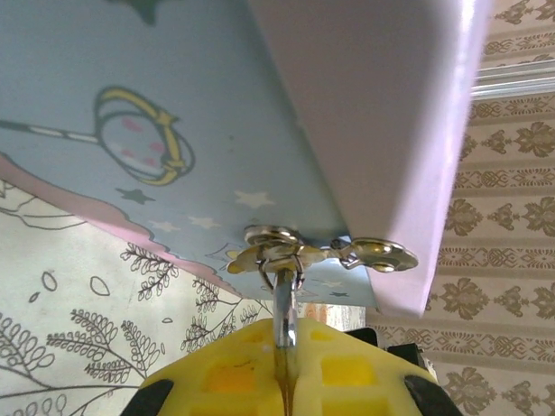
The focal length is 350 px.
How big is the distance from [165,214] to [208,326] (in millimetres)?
74

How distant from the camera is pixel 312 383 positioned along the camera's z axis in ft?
0.204

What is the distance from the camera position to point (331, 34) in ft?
0.103

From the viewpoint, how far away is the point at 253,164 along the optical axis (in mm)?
50

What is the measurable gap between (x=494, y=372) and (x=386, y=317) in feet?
0.580

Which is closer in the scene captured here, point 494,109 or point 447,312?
point 447,312

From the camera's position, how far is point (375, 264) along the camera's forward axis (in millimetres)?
75

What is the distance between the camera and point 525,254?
570 millimetres

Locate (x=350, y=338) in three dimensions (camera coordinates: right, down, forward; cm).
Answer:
(1.6, 2.9, 7.8)

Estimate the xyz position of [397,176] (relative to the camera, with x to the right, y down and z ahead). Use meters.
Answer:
(0.016, -0.004, 0.048)

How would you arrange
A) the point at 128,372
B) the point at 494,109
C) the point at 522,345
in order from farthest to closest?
the point at 494,109 > the point at 522,345 > the point at 128,372

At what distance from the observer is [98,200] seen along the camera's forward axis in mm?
68

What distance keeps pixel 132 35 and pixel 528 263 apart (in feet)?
2.263

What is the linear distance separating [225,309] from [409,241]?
0.094 m

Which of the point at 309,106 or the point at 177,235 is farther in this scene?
the point at 177,235

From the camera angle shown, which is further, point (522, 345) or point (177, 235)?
point (522, 345)

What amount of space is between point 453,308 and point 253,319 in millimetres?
530

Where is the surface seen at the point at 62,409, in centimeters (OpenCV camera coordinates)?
(-4.6, 4.3, 7.5)

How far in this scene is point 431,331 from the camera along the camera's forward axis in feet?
1.912

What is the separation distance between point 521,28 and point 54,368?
0.721 m

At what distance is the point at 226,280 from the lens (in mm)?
121

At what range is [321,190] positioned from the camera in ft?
0.176

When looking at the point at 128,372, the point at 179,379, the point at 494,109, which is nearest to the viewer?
the point at 179,379
